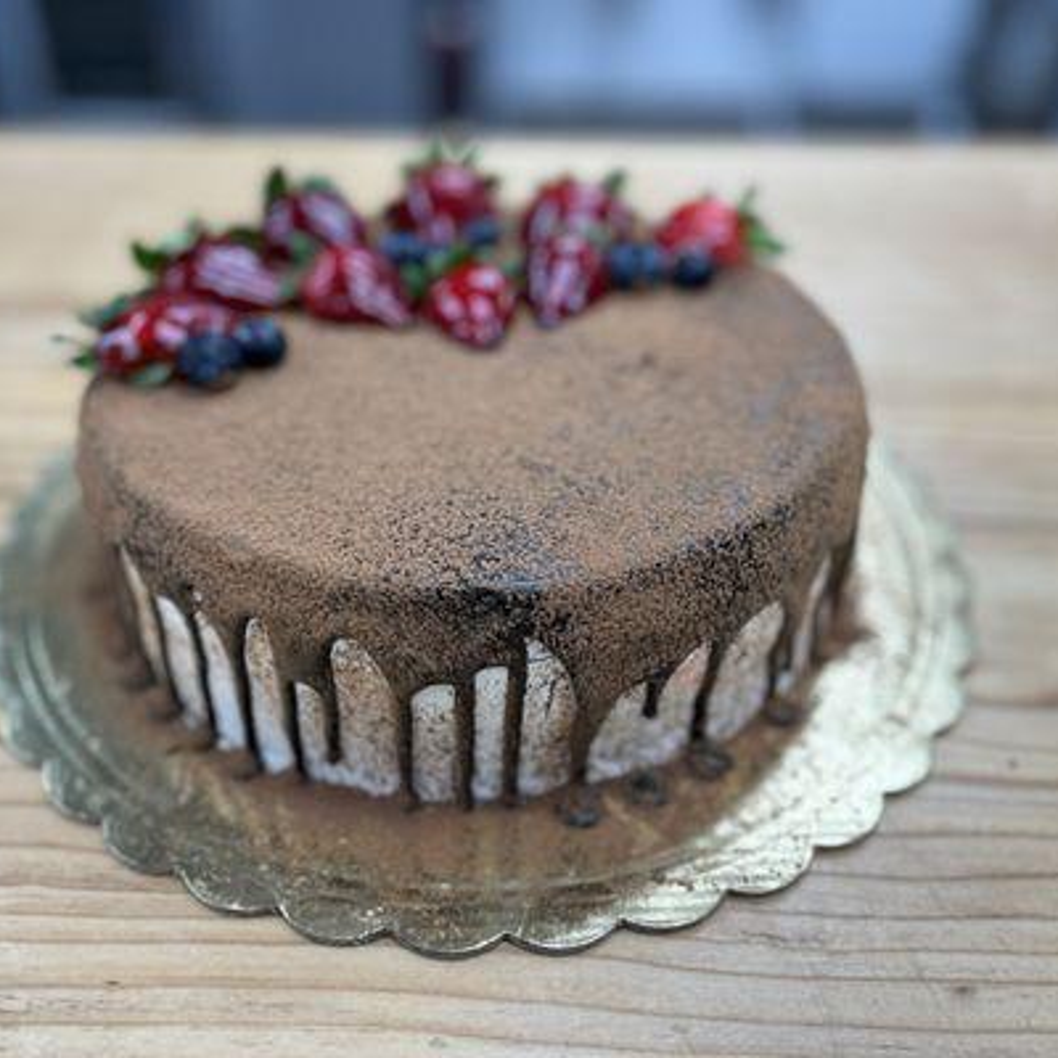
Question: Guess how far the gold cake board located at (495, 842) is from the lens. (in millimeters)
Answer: 606 millimeters

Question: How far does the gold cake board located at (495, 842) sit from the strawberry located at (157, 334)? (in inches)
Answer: 7.1 inches

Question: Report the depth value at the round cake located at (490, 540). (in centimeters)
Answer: 58.5 centimeters

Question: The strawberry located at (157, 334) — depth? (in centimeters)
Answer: 63.8 centimeters

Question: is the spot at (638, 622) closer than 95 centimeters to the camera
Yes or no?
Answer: yes

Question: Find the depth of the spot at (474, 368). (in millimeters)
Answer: 646 millimeters

